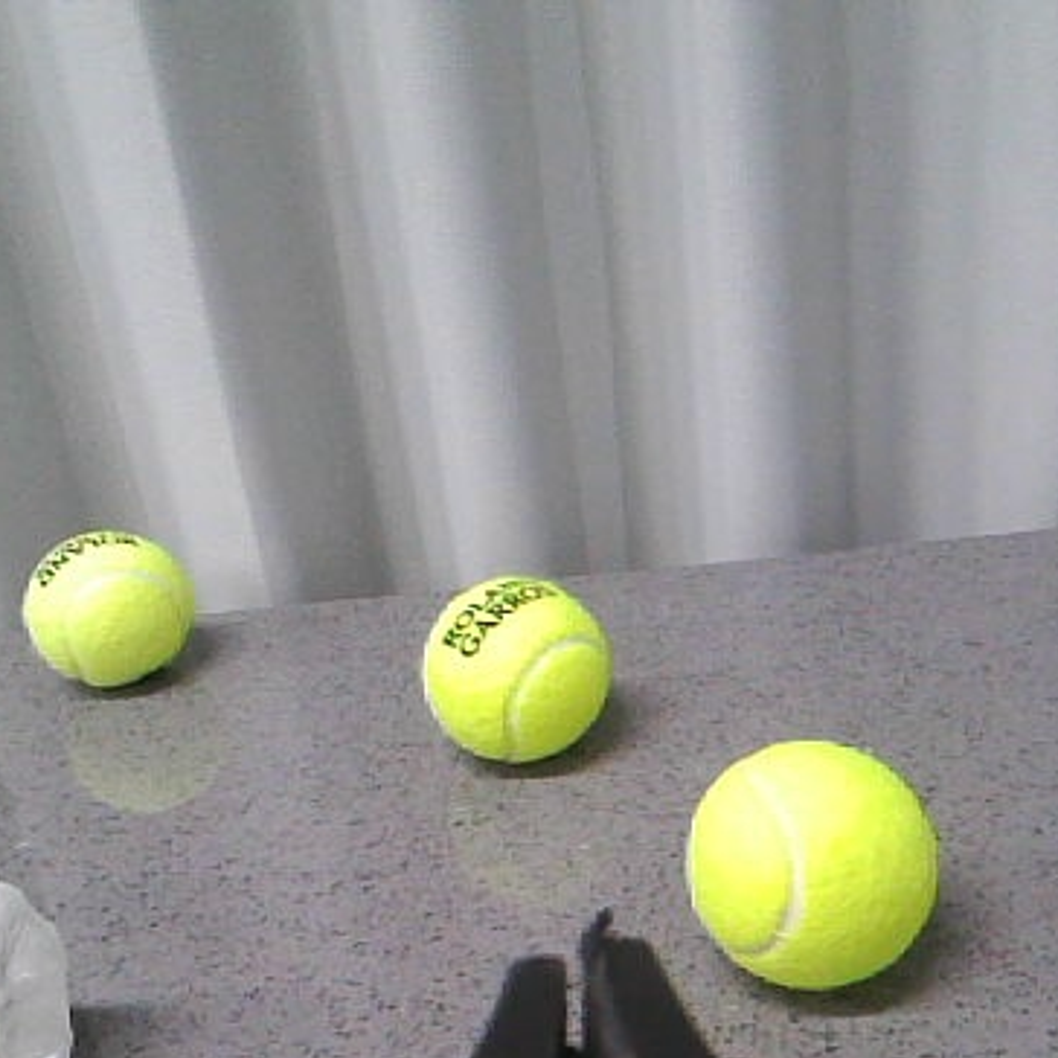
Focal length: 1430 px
### How wide should I open the fingers to get around the tennis ball seen at (809, 864), in centimeters?
About 6.5 cm

### How much distance separates the camera from the tennis ball seen at (809, 864), in centimeters?
About 36.2 cm

